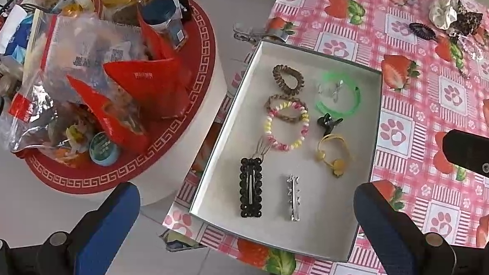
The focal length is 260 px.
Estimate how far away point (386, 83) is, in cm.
40.3
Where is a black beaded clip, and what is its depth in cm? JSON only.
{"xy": [251, 166], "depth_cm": 34.1}
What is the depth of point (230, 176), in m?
0.350
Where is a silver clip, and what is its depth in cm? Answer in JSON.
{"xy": [293, 193], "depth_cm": 32.9}
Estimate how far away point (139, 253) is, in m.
0.786
